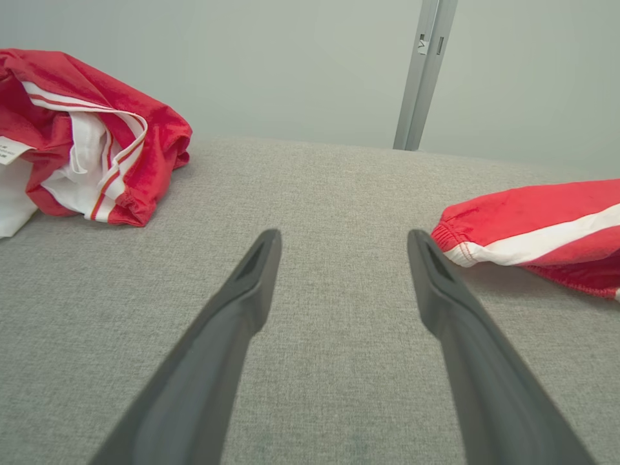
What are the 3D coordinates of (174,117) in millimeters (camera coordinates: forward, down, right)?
(319, -114, -135)

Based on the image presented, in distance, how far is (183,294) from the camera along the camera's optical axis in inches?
8.82

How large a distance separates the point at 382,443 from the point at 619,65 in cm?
96.8

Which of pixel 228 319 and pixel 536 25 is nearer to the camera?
pixel 228 319

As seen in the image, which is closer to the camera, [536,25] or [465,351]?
[465,351]

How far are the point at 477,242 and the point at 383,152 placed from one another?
0.252m

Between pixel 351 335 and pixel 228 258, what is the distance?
0.366ft

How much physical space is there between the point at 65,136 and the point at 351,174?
266 mm

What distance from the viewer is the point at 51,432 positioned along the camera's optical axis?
6.36 inches

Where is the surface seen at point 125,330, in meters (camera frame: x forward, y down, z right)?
(0.203, 0.061, -0.114)

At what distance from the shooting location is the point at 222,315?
76 mm

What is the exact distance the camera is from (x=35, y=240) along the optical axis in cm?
26.2

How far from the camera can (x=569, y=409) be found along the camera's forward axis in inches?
6.78

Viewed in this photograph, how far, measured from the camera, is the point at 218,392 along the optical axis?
0.067 m

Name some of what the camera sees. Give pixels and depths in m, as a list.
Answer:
- white label (0, 149): 0.224 m

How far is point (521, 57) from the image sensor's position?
0.648m

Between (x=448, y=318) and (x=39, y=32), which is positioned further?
(x=39, y=32)

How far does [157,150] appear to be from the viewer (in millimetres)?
303
